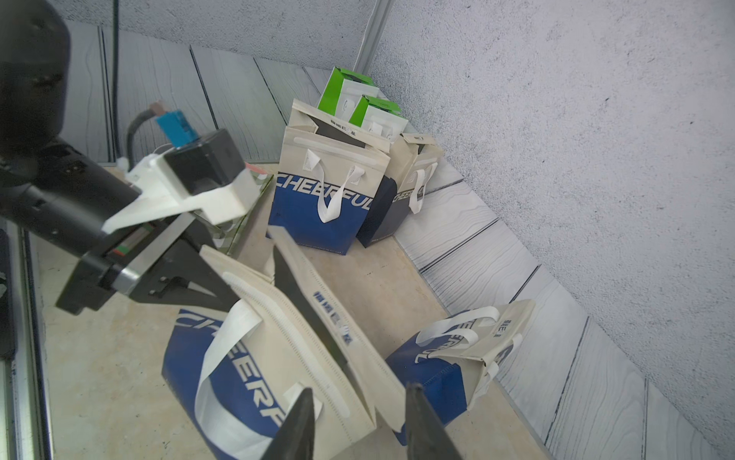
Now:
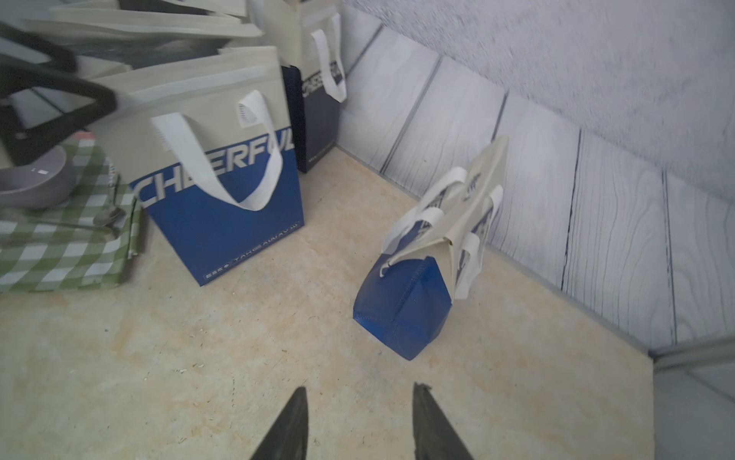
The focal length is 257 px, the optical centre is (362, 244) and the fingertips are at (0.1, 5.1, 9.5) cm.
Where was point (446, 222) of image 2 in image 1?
[482, 347]
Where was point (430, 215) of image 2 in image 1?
[469, 335]
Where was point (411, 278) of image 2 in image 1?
[435, 374]
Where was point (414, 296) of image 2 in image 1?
[431, 389]
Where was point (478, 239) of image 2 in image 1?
[498, 368]
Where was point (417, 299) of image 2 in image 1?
[434, 393]
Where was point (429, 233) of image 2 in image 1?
[466, 348]
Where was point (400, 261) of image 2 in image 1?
[435, 358]
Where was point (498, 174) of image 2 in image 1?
[522, 326]
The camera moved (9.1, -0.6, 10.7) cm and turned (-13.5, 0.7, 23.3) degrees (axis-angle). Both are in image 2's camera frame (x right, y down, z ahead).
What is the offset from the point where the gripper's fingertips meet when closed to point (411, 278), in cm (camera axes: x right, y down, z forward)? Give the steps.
Match in image 1: (435, 374)
Lens distortion: small, but non-square pixels can throw off triangulation
Estimated depth ~ 28.2 cm
Right of the camera ~ 5.4 cm
Down from the camera ~ 3.5 cm
Offset = (right, down, depth) - fingertips = (5.4, 3.5, 28.2) - (0.1, 5.1, 9.5) = (5.3, -1.6, 18.7) cm
Would the fingertips close on that exact spot? no
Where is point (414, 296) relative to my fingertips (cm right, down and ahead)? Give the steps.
Match in image 1: (431, 389)
Lens distortion: small, but non-square pixels can throw off triangulation
Estimated depth ~ 29.7 cm
Right of the camera ~ 5.9 cm
Down from the camera ~ 5.6 cm
Offset = (right, down, depth) - fingertips = (5.9, 5.6, 29.7) - (0.1, 5.1, 9.5) = (5.8, 0.5, 20.2) cm
Would the fingertips close on that exact spot? no
